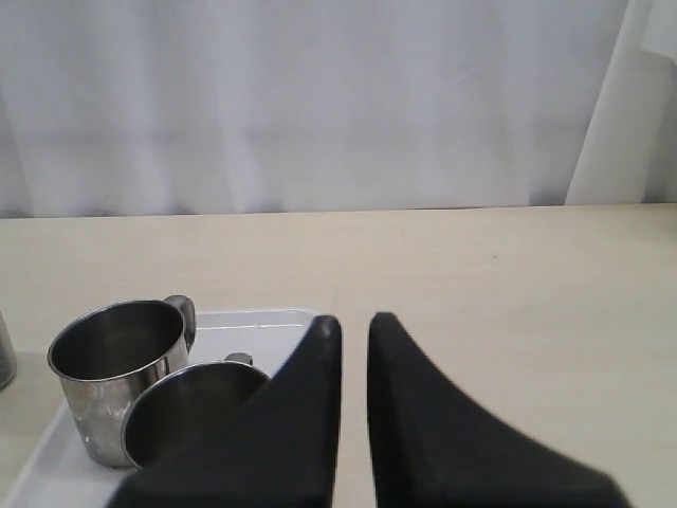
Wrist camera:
At what distance from the camera does the tray at (266, 324) appear (inches)? -> 19.7
At what distance from the camera does pixel (350, 230) appear (inches)? -> 27.1
At what distance from the camera does pixel (336, 87) appear (inches)? -> 25.9
At what distance from the camera does pixel (307, 243) appear (inches)? -> 25.8
At what distance from the camera does pixel (325, 445) appear (inches)? -> 2.5
At what distance from the camera does pixel (249, 255) appear (inches)? -> 24.8
Distance of pixel (325, 445) relative to the tray at (266, 324) (inches)? -> 17.5
